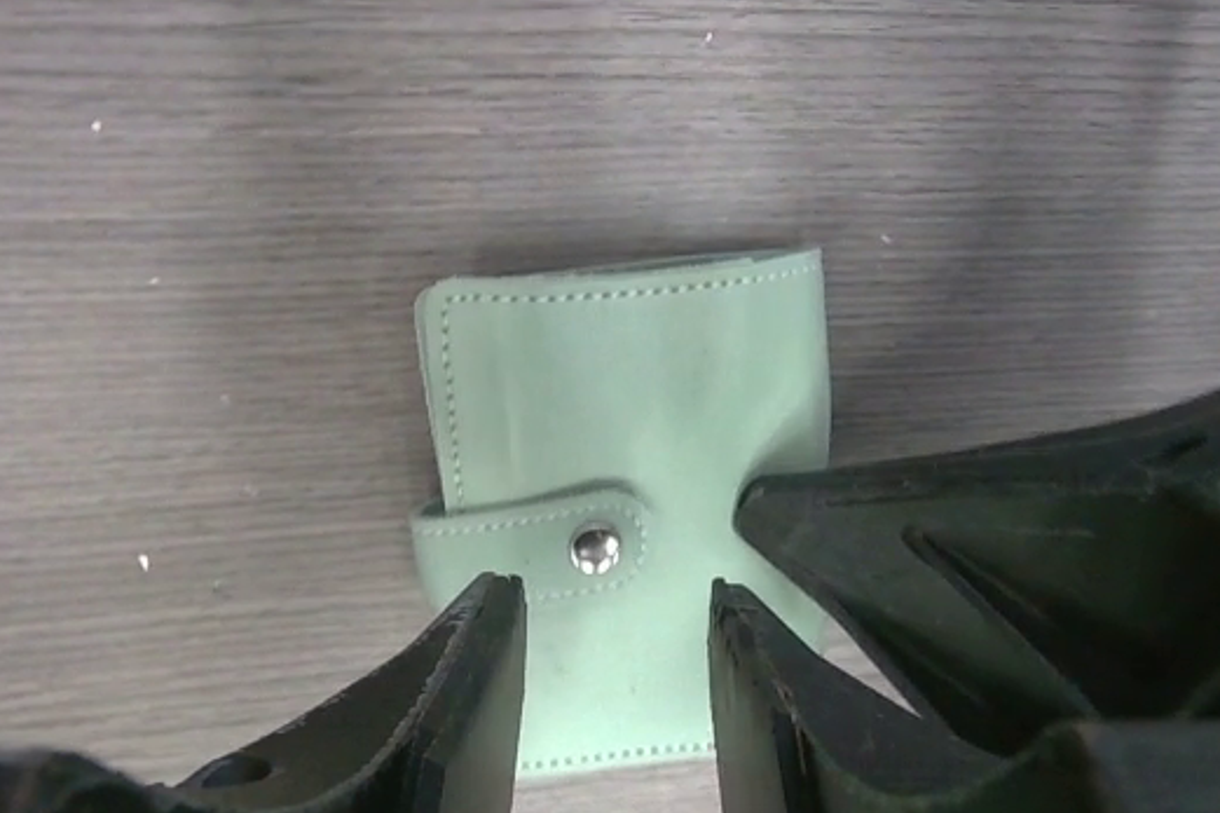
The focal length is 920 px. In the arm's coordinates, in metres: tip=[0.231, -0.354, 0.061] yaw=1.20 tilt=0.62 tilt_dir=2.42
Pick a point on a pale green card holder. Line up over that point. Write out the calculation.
Pale green card holder: at (610, 397)
Spot straight below the gripper: (578, 545)
Gap right in the image: about 0.006 m
Gap up in the image: about 0.028 m
Image right, in the arm's axes = (cos(yaw), sin(yaw)) = (cos(1.20), sin(1.20)) = (0.362, 0.932)
Image up, in the arm's axes = (-sin(yaw), cos(yaw)) = (-0.932, 0.362)
Move = gap right * image right + gap up * image up = 0.006 * (0.362, 0.932) + 0.028 * (-0.932, 0.362) = (-0.024, 0.016) m
Target = tip + move = (0.231, -0.354) + (-0.024, 0.016) = (0.207, -0.338) m
Length of the move = sqrt((-0.024)^2 + 0.016^2) = 0.029 m
Lined up to begin with (within 0.02 m)? 0.029 >= 0.02, so no
